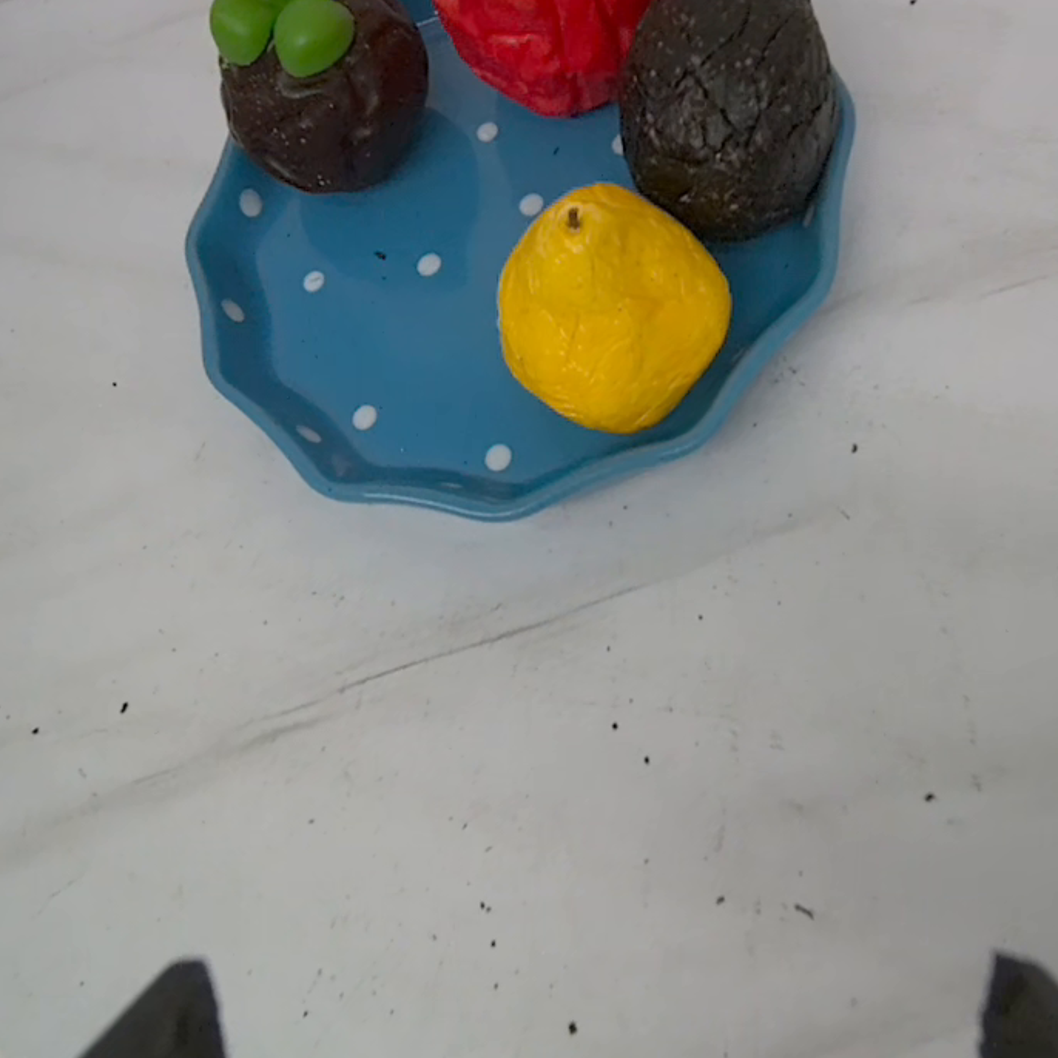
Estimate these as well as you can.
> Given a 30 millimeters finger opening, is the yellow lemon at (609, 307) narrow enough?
no
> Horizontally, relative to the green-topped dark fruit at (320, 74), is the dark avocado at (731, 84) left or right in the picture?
right
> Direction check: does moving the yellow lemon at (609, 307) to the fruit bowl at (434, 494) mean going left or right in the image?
left
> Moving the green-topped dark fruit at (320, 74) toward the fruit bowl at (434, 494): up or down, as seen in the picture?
down
